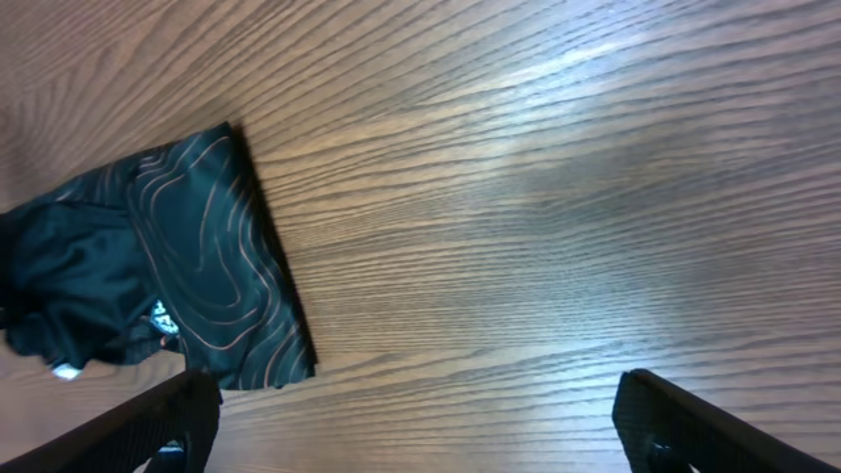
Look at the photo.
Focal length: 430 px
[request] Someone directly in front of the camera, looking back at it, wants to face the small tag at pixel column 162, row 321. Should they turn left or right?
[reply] right
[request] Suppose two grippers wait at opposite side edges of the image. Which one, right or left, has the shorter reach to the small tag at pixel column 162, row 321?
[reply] left
